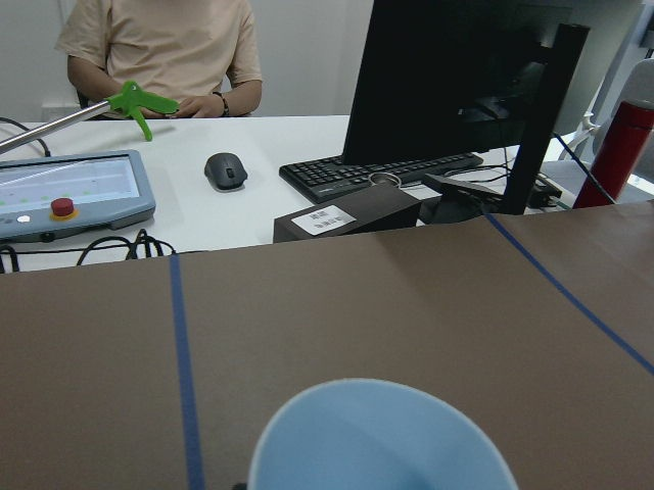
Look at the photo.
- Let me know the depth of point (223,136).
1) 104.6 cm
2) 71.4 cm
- 1) 104.6 cm
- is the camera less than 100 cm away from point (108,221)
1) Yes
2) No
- 1) Yes
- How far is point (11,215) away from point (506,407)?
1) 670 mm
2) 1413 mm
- 1) 670 mm
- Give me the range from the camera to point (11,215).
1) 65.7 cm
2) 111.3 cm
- 1) 65.7 cm
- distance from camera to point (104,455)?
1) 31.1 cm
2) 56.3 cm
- 1) 31.1 cm
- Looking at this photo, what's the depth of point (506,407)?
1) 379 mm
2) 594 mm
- 1) 379 mm
